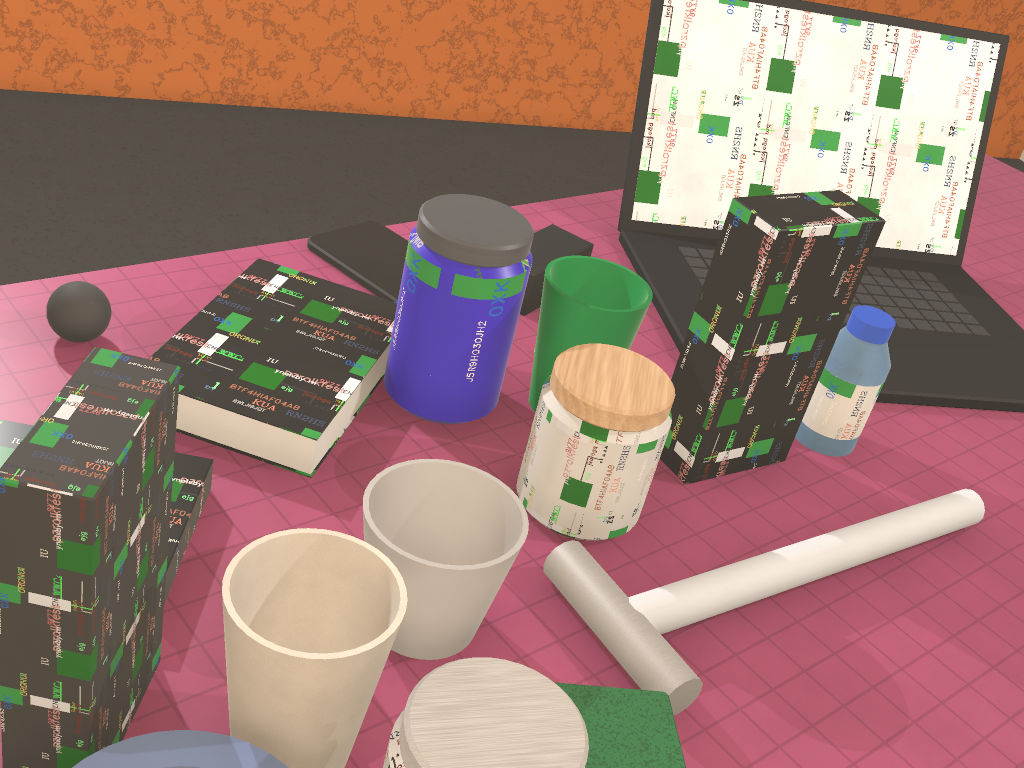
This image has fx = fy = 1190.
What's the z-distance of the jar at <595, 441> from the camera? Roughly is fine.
About 67cm
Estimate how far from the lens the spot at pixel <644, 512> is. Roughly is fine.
About 75cm
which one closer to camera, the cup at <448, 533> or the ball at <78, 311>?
The cup
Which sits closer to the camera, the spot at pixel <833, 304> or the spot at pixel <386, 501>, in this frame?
The spot at pixel <386, 501>
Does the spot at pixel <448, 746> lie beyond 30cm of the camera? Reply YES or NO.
YES
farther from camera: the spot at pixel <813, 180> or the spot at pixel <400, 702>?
The spot at pixel <813, 180>
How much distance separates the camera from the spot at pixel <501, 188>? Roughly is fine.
About 309cm
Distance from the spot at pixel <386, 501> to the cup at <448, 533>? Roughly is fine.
About 4cm
